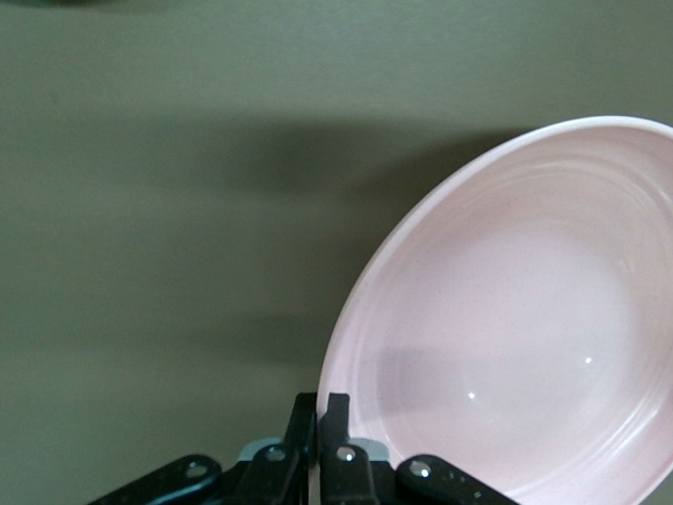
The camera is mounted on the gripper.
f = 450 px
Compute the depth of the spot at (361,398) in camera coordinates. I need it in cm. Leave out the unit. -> 16.3
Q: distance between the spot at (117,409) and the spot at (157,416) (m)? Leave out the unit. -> 0.021
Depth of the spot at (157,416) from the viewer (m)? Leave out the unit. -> 0.249
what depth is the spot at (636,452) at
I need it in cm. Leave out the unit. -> 18.9
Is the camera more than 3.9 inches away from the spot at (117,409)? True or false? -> true
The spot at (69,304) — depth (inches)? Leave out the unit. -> 8.9
